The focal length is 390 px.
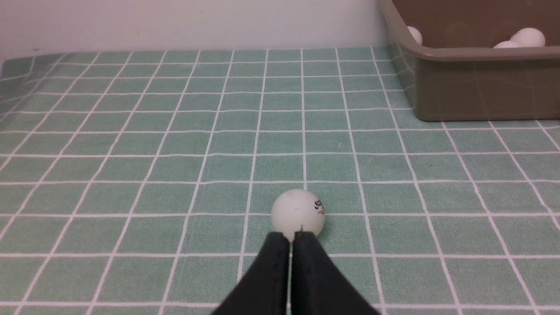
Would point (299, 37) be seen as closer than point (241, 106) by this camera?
No

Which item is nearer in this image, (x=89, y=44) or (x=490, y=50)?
(x=490, y=50)

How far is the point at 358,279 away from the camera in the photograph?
259 millimetres

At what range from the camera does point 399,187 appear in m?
0.32

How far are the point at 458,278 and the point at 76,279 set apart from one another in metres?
0.25

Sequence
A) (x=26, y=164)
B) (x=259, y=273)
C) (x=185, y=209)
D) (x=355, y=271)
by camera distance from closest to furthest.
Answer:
(x=259, y=273) < (x=355, y=271) < (x=185, y=209) < (x=26, y=164)

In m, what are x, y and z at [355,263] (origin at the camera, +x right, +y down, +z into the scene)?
(0.049, 0.069, 0.269)

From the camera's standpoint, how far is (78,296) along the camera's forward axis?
25.5 centimetres

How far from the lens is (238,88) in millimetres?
460

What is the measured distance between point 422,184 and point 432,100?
0.300 feet

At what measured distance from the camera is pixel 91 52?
0.54 meters

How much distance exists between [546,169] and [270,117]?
0.25 metres

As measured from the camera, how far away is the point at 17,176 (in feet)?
1.14

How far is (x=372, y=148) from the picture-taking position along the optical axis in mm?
364

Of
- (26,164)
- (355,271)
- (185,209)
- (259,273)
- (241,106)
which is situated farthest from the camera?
(241,106)

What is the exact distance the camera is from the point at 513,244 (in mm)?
277

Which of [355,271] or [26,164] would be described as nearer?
[355,271]

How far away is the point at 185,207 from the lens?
31.4 centimetres

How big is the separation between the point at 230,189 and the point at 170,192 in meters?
0.05

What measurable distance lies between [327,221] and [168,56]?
350 mm

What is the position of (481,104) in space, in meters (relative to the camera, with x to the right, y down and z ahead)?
(0.184, -0.053, 0.368)

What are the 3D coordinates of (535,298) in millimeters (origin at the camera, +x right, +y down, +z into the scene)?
(157, 84, 245)

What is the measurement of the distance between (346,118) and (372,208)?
0.13 m
